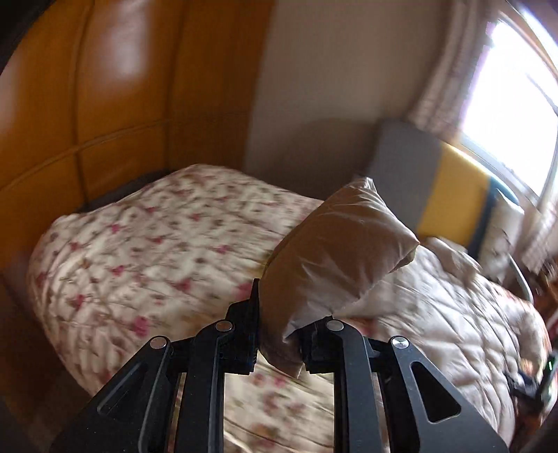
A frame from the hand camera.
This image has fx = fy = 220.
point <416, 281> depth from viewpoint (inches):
12
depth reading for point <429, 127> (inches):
35
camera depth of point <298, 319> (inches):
3
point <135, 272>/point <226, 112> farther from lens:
point <226, 112>
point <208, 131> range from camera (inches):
36
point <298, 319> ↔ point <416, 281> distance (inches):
13
